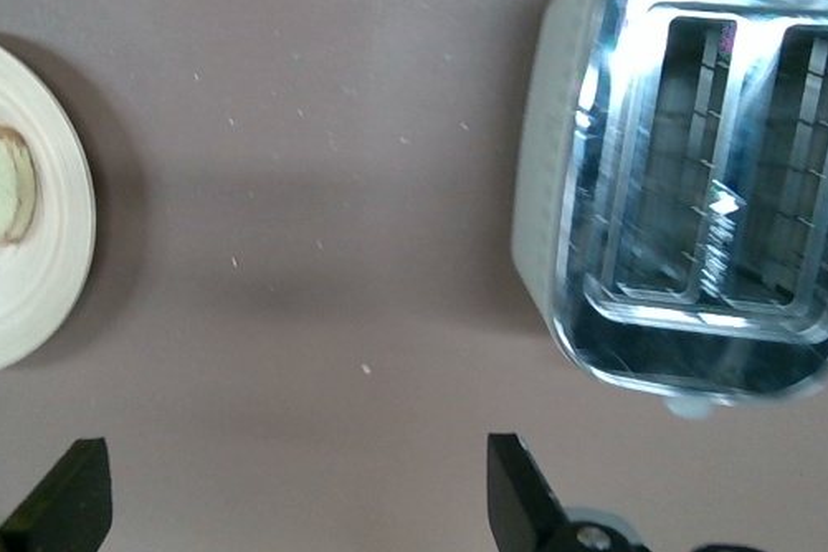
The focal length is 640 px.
Q: Robot: what's my move to the toaster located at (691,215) in my own frame, on all axes (millimetres)? Answer in a sentence.
A: It needs 192 millimeters to the right, 40 millimeters up and 166 millimeters forward.
